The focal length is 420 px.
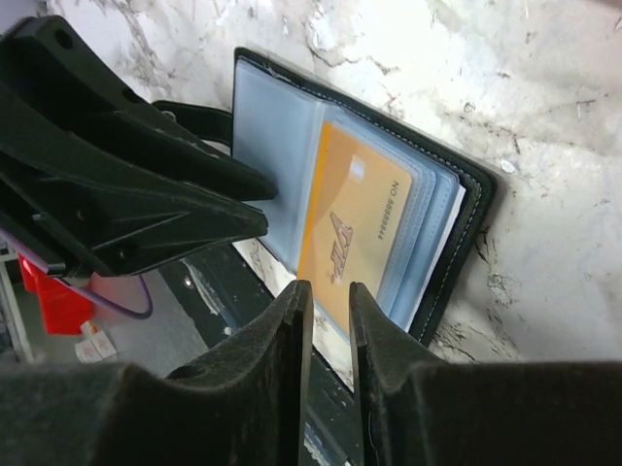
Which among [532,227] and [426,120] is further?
[426,120]

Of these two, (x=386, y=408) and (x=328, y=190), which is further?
(x=328, y=190)

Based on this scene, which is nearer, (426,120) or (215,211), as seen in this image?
(426,120)

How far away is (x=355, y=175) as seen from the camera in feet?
0.553

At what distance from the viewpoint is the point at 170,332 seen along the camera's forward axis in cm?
46.0

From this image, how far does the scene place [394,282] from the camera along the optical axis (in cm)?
16.4

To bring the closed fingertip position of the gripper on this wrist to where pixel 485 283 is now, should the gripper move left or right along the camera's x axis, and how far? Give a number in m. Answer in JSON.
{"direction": "right", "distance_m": 0.055}

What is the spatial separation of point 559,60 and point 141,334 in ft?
1.865

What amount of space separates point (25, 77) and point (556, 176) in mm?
204

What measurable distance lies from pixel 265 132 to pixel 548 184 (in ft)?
0.448

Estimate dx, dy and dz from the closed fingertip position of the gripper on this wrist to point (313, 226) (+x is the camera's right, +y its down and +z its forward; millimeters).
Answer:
(-5, -23, 50)

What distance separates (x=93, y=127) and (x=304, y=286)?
0.134 m

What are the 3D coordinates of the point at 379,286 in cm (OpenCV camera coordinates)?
(2.8, 2.2, 17.0)

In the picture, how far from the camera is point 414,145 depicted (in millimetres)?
149

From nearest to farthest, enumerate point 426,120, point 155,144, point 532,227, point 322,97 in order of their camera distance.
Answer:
point 532,227 < point 426,120 < point 322,97 < point 155,144

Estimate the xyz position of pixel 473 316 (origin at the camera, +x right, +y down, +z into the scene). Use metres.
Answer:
(0.061, 0.031, 0.152)

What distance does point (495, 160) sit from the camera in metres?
0.132

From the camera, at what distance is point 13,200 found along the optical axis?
0.185 metres

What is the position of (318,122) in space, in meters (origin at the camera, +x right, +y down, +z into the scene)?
(0.003, -0.047, 0.180)

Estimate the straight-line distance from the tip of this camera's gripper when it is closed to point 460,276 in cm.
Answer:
4.9

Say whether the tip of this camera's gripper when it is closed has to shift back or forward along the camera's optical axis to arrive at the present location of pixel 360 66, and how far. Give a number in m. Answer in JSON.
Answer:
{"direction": "forward", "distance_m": 0.018}

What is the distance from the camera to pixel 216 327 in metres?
0.353

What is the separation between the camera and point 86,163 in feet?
0.572

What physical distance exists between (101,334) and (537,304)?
2.597ft

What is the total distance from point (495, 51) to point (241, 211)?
0.125 meters

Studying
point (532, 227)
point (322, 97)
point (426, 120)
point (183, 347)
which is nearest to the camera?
point (532, 227)

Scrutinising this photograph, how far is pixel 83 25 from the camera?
45.0 centimetres
